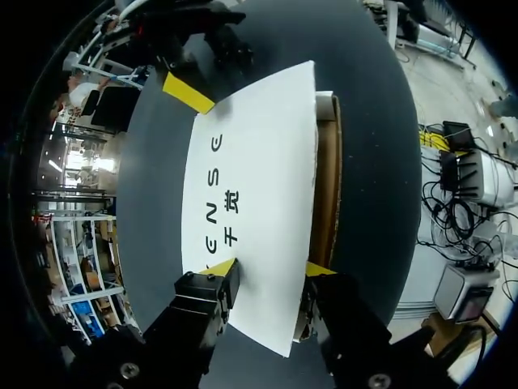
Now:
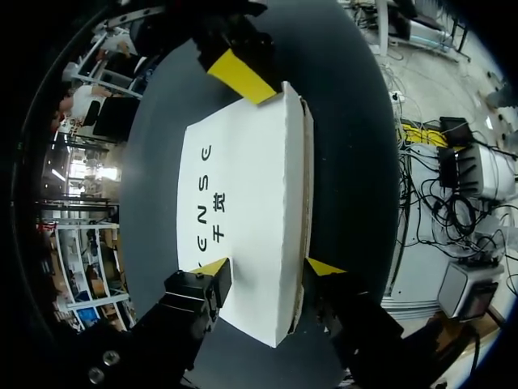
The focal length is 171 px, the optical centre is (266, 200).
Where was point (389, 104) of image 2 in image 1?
[413, 105]
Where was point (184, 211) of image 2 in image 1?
[190, 207]
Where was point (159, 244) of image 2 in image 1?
[161, 240]
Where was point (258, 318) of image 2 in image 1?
[283, 327]
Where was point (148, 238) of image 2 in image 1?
[149, 234]
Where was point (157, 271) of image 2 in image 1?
[158, 268]
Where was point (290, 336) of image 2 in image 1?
[305, 339]
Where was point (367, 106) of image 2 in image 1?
[392, 105]
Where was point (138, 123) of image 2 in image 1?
[140, 113]
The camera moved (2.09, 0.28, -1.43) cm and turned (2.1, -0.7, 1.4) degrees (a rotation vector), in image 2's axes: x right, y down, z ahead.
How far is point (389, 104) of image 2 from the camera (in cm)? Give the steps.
In image 1: (413, 105)
Lens distortion: too large to triangulate
Estimated depth: about 11.5 cm
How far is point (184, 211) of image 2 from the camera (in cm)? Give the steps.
In image 1: (190, 207)
Lens distortion: too large to triangulate
Estimated depth: about 16.6 cm
